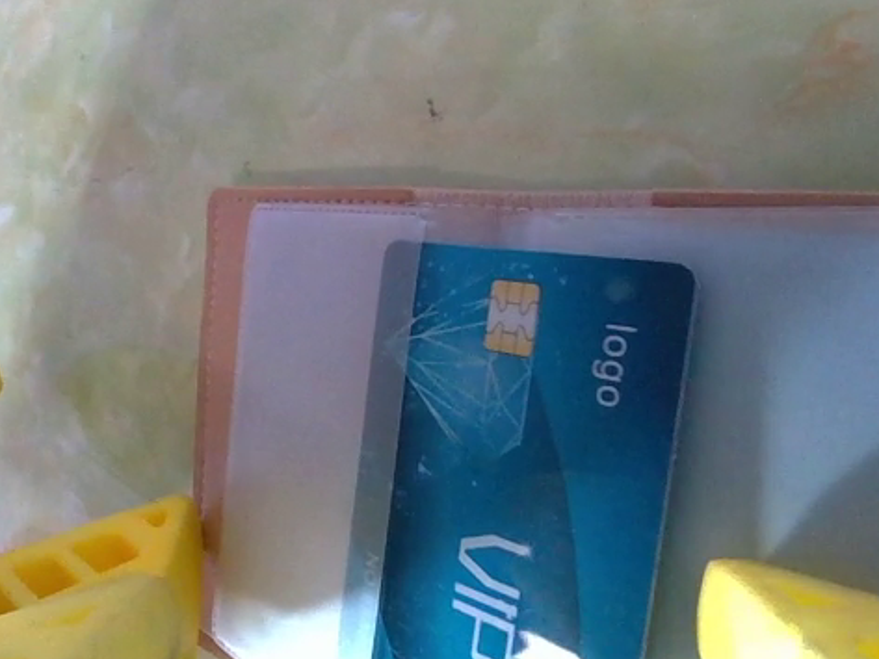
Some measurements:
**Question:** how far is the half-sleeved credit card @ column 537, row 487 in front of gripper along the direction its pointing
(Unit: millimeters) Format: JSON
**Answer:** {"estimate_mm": 20}

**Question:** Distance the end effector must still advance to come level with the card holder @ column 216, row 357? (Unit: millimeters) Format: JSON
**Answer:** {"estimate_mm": 79}

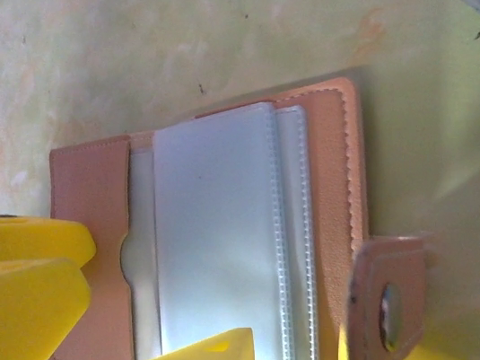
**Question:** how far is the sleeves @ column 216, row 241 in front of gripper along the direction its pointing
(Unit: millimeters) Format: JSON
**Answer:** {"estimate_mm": 28}

